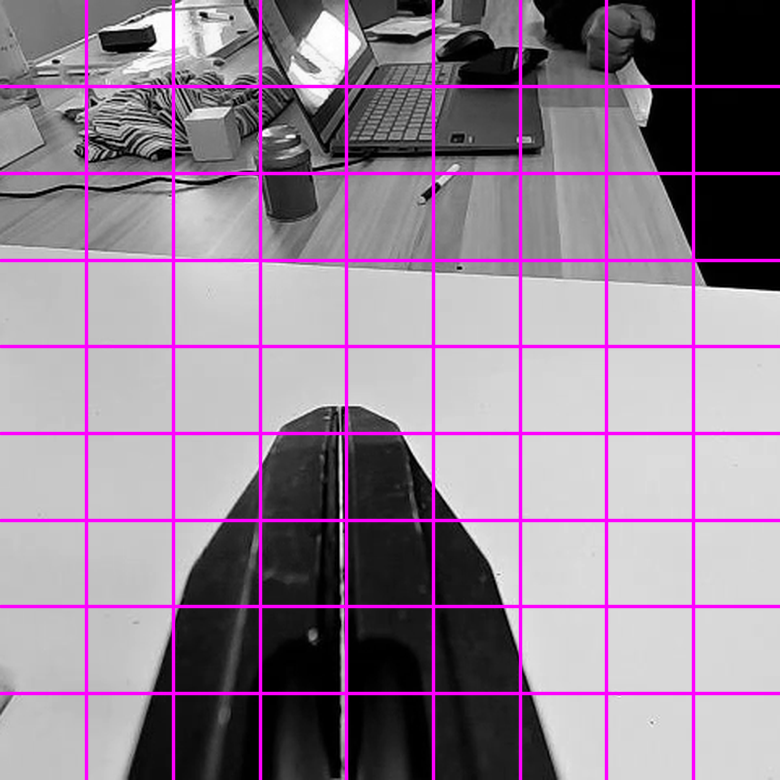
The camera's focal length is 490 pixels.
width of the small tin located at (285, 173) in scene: 5 centimetres
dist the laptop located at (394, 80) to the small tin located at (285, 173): 41 centimetres
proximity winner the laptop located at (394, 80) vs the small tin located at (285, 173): The small tin
